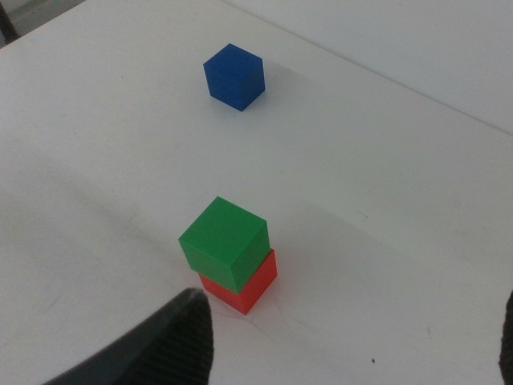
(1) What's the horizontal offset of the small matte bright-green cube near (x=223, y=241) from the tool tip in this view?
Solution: left by 3.7 inches
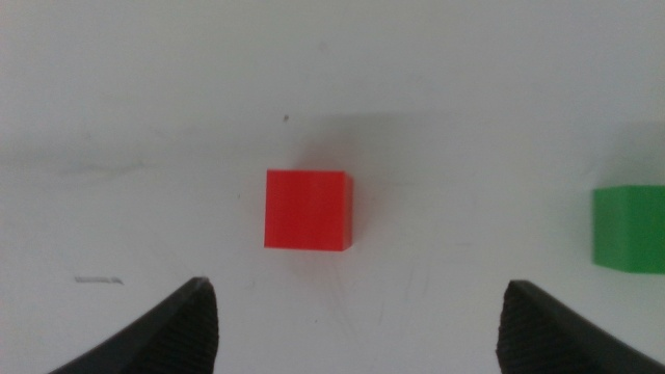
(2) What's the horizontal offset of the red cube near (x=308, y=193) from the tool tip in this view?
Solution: left by 0.8 inches
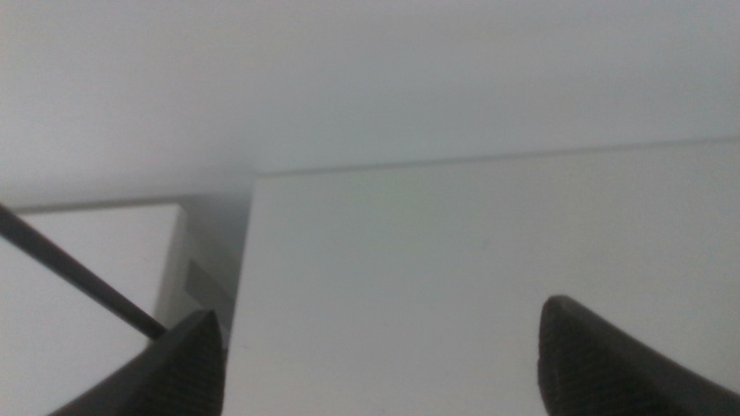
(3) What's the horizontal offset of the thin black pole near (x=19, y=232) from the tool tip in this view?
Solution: left by 10.1 inches
